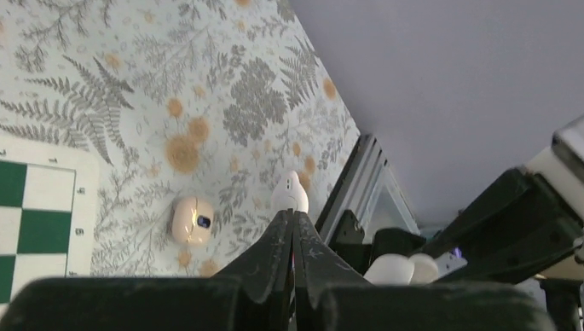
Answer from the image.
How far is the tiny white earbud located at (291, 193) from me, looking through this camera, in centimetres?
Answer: 14.8
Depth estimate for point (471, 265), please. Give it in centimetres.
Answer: 28.0
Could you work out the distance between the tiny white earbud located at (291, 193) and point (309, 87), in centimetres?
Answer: 53.1
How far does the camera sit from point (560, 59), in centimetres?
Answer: 57.2
